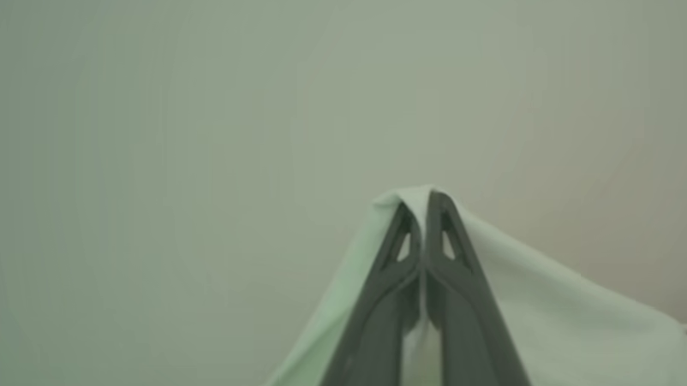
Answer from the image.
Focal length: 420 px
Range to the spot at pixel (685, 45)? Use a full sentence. The spot at pixel (685, 45) appears at a camera distance of 303 millimetres.
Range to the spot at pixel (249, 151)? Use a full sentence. The spot at pixel (249, 151) appears at a camera distance of 254 millimetres.
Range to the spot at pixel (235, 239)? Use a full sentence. The spot at pixel (235, 239) appears at a camera distance of 258 millimetres.
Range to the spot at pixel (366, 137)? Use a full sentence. The spot at pixel (366, 137) appears at a camera distance of 260 millimetres.
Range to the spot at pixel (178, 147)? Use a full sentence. The spot at pixel (178, 147) appears at a camera distance of 249 millimetres.
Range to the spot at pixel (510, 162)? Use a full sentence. The spot at pixel (510, 162) appears at a camera distance of 274 millimetres.
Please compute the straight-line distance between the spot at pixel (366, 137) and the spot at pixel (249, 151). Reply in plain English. Straight-line distance, the spot at pixel (366, 137) to the spot at pixel (249, 151): 69 millimetres.
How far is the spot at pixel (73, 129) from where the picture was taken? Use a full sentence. From the viewpoint of this photo, the spot at pixel (73, 129) is 243 millimetres away.
